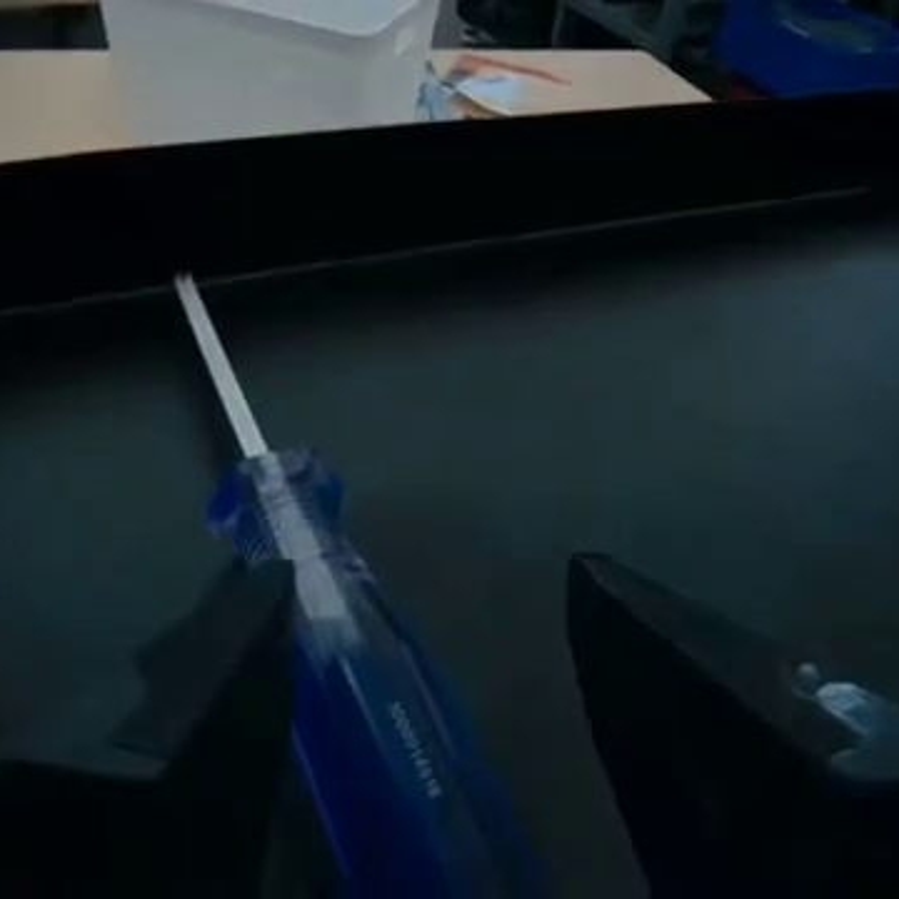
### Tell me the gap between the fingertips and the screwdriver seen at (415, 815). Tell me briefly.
From the end effector fingertips to the screwdriver seen at (415, 815) it is 1.1 inches.

